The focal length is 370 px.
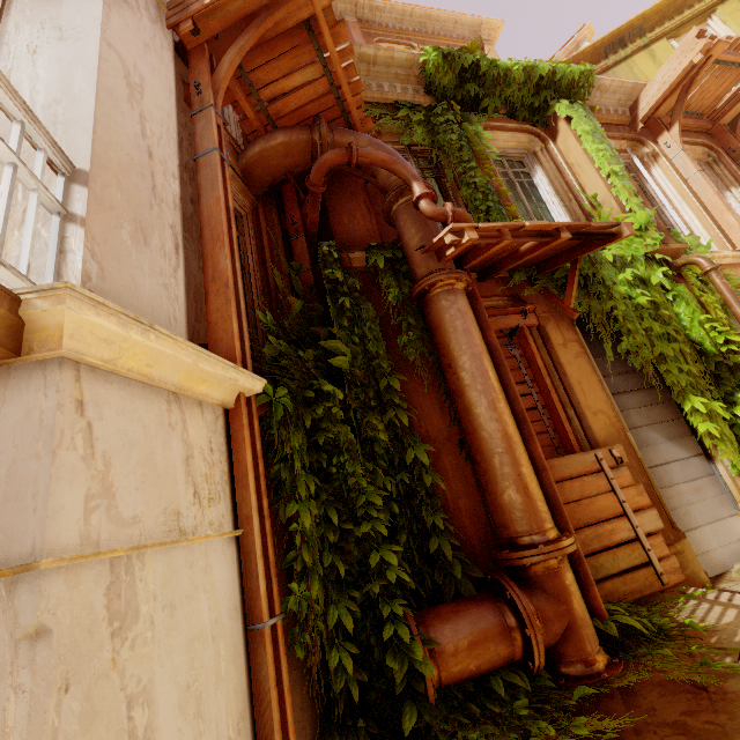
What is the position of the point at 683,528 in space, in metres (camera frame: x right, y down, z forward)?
(4.06, 2.06, 4.79)

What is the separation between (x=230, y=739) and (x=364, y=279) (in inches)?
164

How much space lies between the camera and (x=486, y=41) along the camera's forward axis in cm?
1346

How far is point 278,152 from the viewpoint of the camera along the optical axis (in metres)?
4.68

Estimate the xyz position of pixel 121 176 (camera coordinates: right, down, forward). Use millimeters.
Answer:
(-1499, -1171, 2236)

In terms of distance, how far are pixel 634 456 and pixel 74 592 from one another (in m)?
5.68

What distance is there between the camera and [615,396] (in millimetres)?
5465

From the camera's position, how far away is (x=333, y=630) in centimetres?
245

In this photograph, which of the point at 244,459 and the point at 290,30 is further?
the point at 290,30

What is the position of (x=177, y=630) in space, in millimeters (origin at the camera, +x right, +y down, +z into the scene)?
(-784, 1062, 1507)

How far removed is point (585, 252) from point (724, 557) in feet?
14.1

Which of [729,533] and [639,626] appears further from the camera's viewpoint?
[729,533]

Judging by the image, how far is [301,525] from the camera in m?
2.54

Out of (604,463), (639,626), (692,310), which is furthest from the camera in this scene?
(692,310)

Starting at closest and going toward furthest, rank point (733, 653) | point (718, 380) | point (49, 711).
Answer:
1. point (49, 711)
2. point (733, 653)
3. point (718, 380)

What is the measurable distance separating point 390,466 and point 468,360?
4.36 feet

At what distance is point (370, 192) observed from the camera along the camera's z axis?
586 centimetres

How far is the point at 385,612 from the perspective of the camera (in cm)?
264

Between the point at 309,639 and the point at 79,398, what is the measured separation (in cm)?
192

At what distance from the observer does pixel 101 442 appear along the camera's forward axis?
1.45m

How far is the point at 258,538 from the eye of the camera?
6.71ft

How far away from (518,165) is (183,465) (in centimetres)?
867

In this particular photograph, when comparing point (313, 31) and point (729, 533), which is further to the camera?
point (729, 533)
